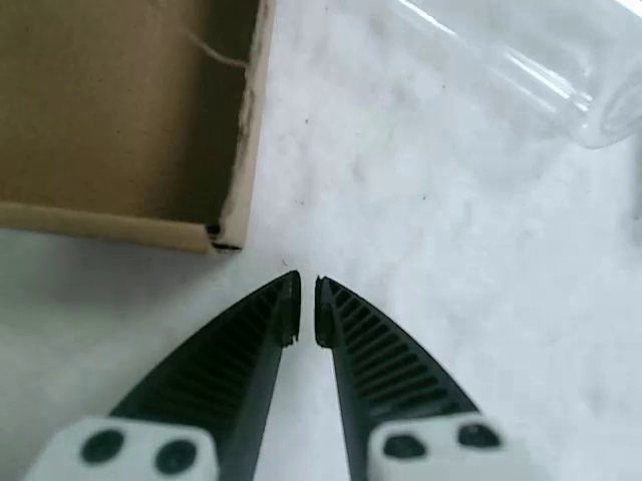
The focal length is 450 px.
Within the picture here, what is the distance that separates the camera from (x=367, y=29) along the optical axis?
0.473 feet

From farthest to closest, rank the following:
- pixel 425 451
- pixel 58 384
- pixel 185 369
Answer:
pixel 58 384 > pixel 185 369 > pixel 425 451

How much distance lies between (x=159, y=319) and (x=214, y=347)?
0.043 meters

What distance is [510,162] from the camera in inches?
5.65

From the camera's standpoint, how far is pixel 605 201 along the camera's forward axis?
0.145 meters

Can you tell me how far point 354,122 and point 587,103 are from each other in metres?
0.075

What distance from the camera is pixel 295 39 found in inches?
5.66

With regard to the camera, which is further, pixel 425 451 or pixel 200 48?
pixel 200 48

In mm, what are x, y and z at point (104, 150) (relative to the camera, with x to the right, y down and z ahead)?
(-64, -26, 140)

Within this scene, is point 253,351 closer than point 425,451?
No

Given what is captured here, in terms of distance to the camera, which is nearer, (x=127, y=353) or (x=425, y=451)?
(x=425, y=451)

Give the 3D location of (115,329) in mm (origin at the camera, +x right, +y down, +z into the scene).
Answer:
(-60, 28, 137)

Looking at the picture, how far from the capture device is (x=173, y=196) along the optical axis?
14.0 cm

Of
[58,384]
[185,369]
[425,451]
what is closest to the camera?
[425,451]

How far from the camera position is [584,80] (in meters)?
0.146

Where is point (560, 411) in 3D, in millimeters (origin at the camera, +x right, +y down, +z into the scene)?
(75, 54, 140)

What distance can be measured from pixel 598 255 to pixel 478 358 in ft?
0.165

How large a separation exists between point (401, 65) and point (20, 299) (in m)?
0.137

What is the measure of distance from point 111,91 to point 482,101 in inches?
4.54

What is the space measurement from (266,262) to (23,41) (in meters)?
0.101

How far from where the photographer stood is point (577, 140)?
0.476ft

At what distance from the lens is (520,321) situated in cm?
14.2

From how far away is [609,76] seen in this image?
147 mm
